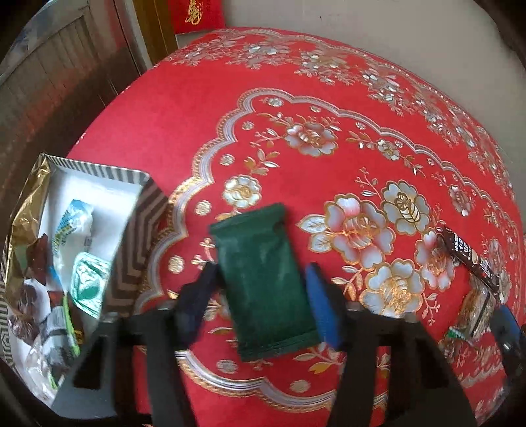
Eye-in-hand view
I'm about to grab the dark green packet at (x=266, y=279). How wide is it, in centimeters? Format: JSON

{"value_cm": 4.8}

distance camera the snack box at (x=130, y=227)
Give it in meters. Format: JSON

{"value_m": 0.099}

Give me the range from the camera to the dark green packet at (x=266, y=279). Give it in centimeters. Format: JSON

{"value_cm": 11.7}

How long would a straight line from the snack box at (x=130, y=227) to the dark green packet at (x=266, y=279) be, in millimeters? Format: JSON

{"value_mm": 87}

